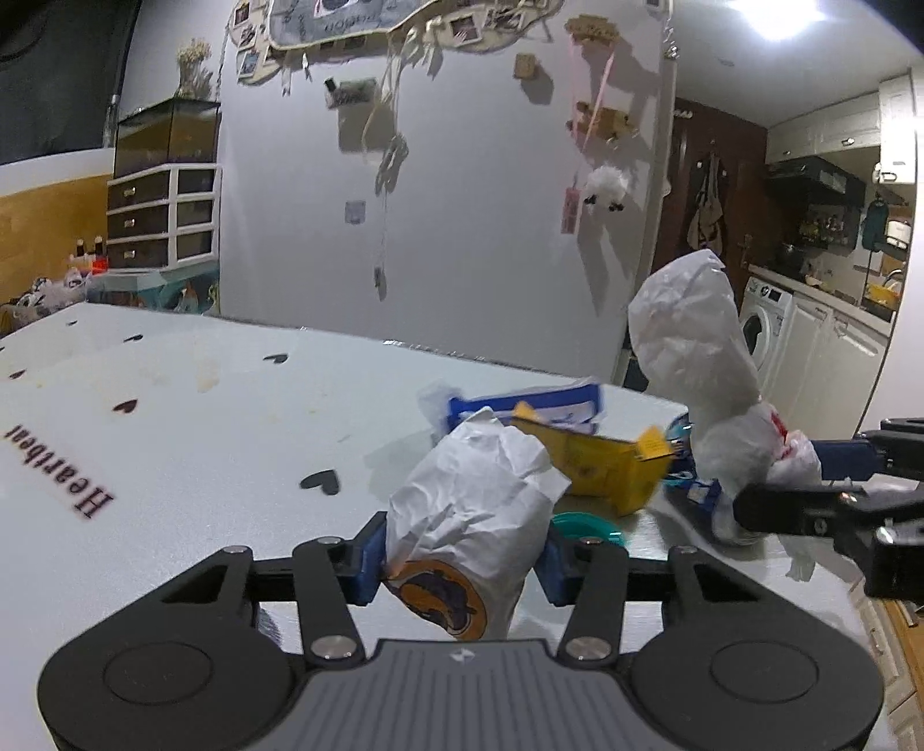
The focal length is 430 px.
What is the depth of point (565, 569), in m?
0.099
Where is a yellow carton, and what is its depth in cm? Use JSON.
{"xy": [601, 468], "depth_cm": 25.0}
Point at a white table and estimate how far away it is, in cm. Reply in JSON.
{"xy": [174, 439], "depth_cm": 28.4}
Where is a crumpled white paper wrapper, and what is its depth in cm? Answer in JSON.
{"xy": [474, 503], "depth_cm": 11.6}
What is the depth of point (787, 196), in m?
2.087
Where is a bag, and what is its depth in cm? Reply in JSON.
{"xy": [693, 347], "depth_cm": 14.5}
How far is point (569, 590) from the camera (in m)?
0.096
